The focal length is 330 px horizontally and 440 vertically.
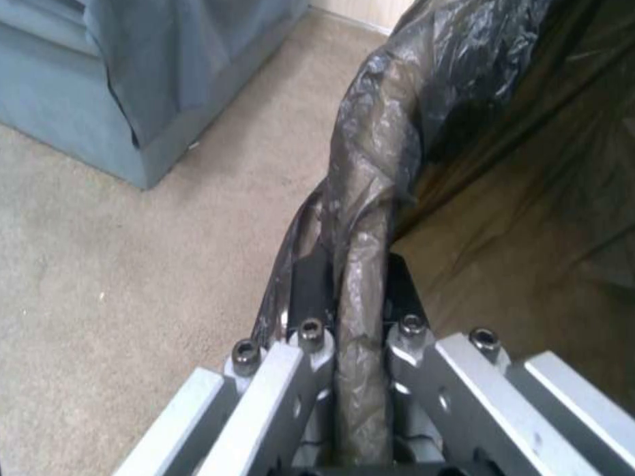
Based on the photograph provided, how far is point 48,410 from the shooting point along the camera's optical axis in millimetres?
368

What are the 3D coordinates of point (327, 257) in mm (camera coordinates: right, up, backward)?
(4, -6, -128)

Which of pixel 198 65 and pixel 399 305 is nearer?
pixel 399 305

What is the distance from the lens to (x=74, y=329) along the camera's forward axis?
419 millimetres

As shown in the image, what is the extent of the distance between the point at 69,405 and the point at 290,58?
0.739 metres

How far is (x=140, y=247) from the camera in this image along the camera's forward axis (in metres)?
0.500

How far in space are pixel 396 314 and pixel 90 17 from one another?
379 mm

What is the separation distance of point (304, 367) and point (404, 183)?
5.5cm

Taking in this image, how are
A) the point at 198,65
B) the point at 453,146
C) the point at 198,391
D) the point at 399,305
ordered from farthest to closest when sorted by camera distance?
1. the point at 198,65
2. the point at 453,146
3. the point at 399,305
4. the point at 198,391

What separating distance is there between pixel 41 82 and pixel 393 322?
0.602m

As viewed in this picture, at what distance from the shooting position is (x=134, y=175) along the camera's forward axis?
1.763 ft

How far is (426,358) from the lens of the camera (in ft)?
0.296

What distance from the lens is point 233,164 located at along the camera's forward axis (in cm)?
63.1

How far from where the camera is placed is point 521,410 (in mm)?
69

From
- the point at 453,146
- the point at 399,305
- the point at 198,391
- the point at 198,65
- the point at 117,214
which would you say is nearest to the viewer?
the point at 198,391

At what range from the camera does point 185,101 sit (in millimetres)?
461

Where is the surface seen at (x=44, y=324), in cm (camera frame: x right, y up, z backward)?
(-34.8, -8.3, -41.6)

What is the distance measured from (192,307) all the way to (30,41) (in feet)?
1.125

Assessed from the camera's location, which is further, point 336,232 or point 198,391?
point 336,232

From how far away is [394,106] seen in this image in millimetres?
113

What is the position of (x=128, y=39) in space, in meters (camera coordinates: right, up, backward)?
(-0.208, 0.164, -0.362)

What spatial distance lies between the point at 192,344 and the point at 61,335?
162 mm

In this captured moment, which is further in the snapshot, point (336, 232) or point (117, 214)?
point (117, 214)
